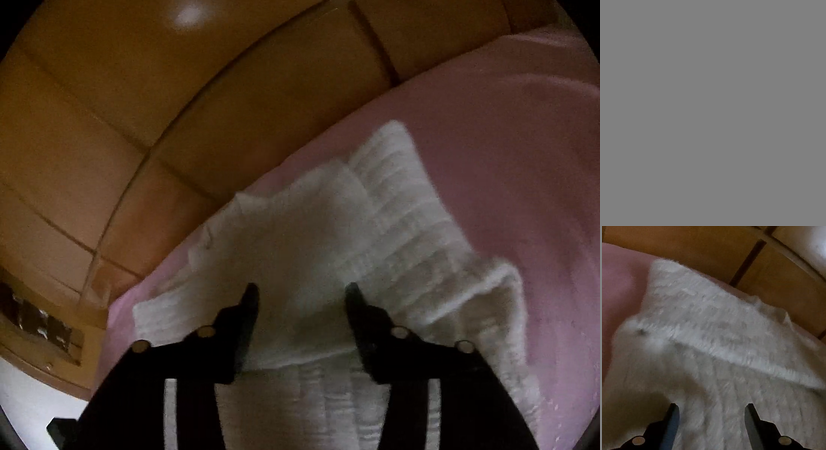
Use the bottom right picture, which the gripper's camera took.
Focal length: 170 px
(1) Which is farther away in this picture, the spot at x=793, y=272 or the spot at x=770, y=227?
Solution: Farther: the spot at x=793, y=272
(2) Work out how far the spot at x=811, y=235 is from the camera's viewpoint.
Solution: Maybe 34.3 centimetres.
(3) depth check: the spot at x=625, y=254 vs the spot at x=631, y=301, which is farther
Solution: The spot at x=625, y=254 is deeper.
